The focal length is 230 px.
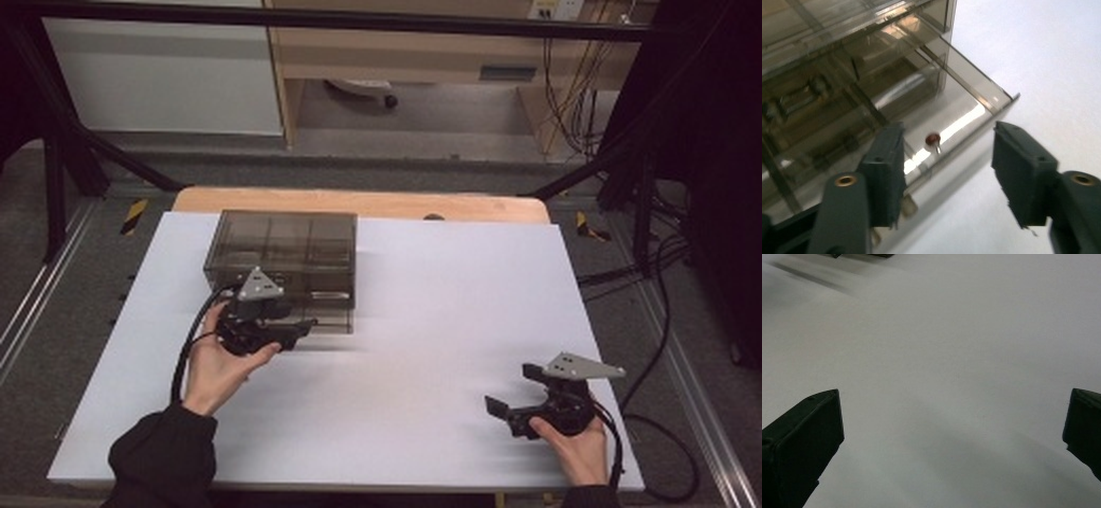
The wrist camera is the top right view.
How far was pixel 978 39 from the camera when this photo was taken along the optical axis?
28.2 cm

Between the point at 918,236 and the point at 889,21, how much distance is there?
5.62 inches

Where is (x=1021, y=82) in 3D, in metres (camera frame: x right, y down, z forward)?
(0.095, -0.047, 0.249)

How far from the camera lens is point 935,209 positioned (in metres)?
0.177

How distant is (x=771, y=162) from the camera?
0.455 feet

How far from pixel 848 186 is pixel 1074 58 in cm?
29.6

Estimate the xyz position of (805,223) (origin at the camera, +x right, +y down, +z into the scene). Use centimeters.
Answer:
(-3.6, 2.7, 6.5)

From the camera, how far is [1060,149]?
0.210 metres

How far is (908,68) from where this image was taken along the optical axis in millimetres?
182

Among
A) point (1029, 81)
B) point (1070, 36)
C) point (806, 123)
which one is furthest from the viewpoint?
point (1070, 36)

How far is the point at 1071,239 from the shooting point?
0.213 feet

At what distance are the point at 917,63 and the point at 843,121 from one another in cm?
7.2

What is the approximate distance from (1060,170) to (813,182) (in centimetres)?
20.2

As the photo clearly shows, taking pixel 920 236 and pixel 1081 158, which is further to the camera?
pixel 1081 158

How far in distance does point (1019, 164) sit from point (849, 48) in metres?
0.101

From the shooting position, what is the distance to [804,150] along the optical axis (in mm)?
155

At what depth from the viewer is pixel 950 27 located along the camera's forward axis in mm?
171

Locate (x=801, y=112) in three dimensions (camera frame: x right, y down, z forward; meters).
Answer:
(-0.067, -0.007, 0.117)

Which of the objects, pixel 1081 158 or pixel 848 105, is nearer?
pixel 848 105

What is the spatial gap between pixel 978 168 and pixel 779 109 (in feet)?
0.485

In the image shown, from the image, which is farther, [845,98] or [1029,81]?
[1029,81]

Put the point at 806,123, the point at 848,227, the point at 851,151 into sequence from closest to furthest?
1. the point at 848,227
2. the point at 806,123
3. the point at 851,151

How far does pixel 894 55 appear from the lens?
5.93 inches
